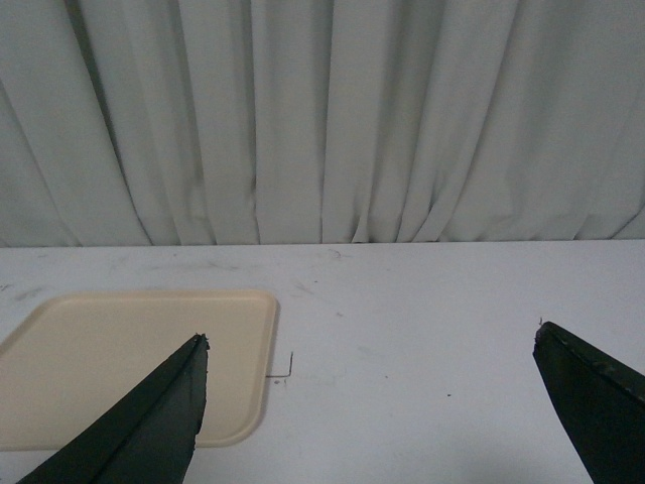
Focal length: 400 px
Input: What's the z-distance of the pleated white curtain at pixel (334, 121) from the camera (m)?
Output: 0.526 m.
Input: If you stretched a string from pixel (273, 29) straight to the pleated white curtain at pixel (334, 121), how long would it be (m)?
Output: 0.130 m.
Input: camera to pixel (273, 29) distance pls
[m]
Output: 0.465 m.
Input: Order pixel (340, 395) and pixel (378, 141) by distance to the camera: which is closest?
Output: Pixel (340, 395).
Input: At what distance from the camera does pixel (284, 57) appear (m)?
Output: 0.485 m.
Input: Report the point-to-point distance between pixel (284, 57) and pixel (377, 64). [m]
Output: 0.113 m.
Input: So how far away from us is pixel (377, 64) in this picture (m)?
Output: 0.486 m.
